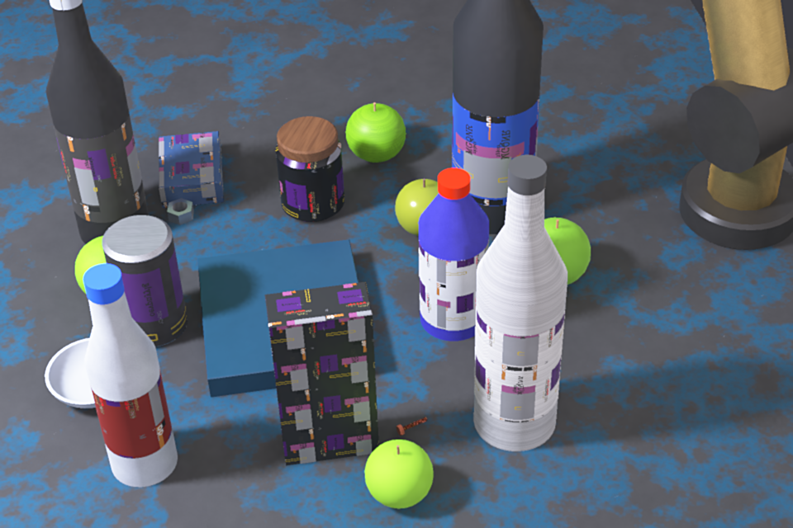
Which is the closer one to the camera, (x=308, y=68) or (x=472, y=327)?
(x=472, y=327)

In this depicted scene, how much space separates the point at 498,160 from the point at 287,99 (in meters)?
0.359

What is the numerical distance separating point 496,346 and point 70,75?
1.633ft

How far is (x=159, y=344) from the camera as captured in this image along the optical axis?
1.375 metres

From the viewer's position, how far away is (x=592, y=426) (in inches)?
50.93

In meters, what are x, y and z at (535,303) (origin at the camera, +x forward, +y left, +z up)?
(1.148, -0.114, -0.032)

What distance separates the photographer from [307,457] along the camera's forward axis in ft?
4.147

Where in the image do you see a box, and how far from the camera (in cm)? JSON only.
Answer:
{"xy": [324, 372], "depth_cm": 119.2}

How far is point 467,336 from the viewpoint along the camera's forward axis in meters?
1.376

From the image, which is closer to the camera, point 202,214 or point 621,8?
point 202,214

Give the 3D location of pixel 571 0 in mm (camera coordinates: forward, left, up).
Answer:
(1823, -227, 343)

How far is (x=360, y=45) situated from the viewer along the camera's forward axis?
175.8 centimetres

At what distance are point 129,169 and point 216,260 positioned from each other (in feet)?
0.424

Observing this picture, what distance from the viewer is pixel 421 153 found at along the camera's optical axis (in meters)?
1.597

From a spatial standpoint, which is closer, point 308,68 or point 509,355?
point 509,355

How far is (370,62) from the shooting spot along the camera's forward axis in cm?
173.1

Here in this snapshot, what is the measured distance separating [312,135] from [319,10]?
1.331 ft

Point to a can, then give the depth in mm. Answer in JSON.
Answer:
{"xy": [149, 275], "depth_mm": 1313}

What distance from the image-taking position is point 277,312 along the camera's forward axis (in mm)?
1158
